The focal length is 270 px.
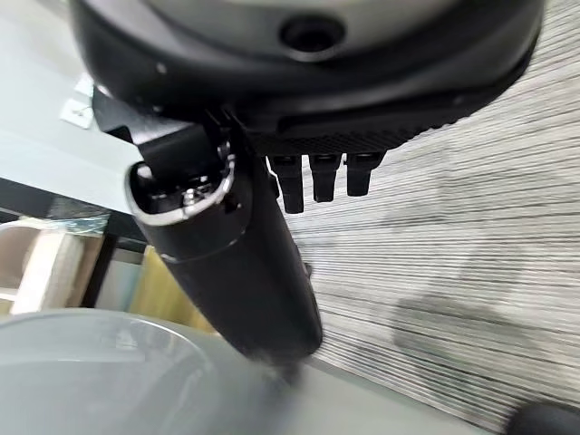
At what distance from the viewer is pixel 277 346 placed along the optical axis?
0.288 ft

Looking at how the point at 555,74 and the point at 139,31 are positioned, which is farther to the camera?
the point at 555,74

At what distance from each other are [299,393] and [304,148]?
83 mm

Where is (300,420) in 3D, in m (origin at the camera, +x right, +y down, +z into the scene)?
(0.004, 0.069, 0.096)

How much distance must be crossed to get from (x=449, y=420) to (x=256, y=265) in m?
0.143

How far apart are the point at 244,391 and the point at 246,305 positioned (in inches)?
1.17

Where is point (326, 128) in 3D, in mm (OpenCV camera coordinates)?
(8, -20, 56)

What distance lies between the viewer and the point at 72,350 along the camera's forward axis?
0.405ft

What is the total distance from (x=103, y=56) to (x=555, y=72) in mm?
313

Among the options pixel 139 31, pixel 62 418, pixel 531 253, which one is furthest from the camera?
pixel 531 253

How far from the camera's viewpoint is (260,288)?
0.072 meters

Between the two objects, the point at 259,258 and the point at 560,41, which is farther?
the point at 560,41

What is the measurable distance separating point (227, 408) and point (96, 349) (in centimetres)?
7.0

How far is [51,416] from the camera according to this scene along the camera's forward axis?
0.091m

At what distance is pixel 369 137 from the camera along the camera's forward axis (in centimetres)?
6.2

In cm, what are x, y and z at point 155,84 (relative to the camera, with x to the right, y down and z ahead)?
(-2.2, -2.4, 4.6)

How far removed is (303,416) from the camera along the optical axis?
0.096m

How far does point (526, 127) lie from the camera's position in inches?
8.69

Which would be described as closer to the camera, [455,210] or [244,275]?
[244,275]

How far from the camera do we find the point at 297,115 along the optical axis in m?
0.053

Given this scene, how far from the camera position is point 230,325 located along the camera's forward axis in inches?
3.03

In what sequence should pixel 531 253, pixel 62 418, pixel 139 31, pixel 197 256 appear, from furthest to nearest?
1. pixel 531 253
2. pixel 62 418
3. pixel 197 256
4. pixel 139 31
